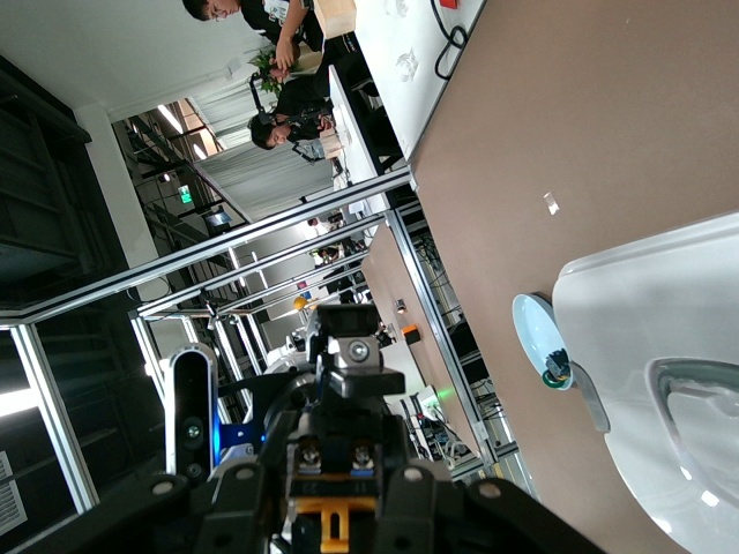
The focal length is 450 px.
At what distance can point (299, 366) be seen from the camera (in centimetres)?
30.0

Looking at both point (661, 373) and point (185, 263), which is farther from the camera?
point (185, 263)

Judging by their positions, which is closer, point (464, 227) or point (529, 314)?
point (529, 314)

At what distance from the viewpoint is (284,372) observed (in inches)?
11.74

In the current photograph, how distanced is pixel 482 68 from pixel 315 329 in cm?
64.0

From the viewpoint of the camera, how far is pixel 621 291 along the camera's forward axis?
0.925 feet

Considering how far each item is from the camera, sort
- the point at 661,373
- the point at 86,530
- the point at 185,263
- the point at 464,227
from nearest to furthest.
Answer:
1. the point at 86,530
2. the point at 661,373
3. the point at 464,227
4. the point at 185,263

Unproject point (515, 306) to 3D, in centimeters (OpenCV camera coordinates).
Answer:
(27.1, 5.2, 84.5)

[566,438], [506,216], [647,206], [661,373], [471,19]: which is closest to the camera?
[661,373]

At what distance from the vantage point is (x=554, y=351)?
2.516 ft

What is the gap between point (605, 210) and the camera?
523mm

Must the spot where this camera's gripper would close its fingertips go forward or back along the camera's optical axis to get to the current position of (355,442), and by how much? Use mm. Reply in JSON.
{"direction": "back", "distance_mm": 31}

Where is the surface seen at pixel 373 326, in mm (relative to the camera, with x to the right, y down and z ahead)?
(0, 17, 165)

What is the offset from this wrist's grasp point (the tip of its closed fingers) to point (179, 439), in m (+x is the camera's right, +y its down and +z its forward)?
(-0.102, 0.034, 0.096)

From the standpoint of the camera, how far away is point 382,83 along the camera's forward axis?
1.226 metres

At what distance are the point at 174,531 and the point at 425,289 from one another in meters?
1.858

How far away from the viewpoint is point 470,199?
0.924 meters

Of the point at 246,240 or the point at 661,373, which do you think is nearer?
the point at 661,373

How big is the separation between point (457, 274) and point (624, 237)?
2.381 feet

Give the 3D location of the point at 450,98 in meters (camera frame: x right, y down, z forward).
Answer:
(0.147, -0.338, 0.834)

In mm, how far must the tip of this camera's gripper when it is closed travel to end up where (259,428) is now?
139

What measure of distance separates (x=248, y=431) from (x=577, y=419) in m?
0.722

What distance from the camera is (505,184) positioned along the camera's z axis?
0.747 meters

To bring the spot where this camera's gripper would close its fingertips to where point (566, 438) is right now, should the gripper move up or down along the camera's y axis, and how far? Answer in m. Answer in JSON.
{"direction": "down", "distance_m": 0.266}

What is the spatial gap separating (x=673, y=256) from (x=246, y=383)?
26.1 centimetres

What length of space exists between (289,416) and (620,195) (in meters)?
0.471

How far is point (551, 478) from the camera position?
1.104 meters
